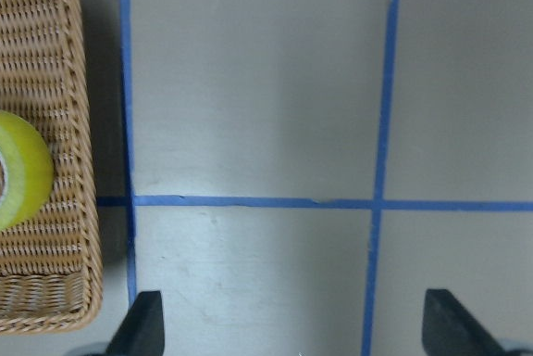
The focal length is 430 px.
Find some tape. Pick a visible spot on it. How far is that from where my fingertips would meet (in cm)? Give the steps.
Where the fingertips would meet: at (292, 300), depth: about 15.9 cm
Tape: at (22, 150), depth: about 35.4 cm
Ahead = object depth - fingertip depth = 35.4 - 15.9 = 19.5 cm
Right of the fingertips: about -20.7 cm
Down from the fingertips: about -7.5 cm
Straight-line distance = sqrt(ahead^2 + right^2 + down^2) = sqrt(19.5^2 + (-20.7)^2 + (-7.5)^2) = 29.4 cm
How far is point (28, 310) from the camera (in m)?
0.38
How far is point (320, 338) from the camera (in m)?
0.44
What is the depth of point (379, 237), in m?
0.42
